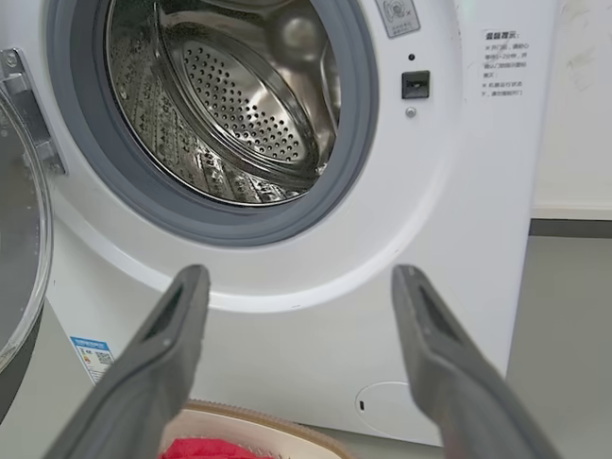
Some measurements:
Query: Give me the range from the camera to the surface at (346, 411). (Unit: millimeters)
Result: 598 mm.
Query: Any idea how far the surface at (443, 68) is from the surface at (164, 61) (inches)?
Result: Looks like 22.5 in.
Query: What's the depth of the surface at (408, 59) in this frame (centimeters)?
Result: Looks like 38.6 cm.
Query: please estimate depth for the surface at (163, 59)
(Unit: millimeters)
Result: 801 mm from the camera.
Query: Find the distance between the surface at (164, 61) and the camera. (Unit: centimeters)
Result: It's about 80.4 cm away.
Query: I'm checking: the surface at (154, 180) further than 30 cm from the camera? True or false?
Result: True
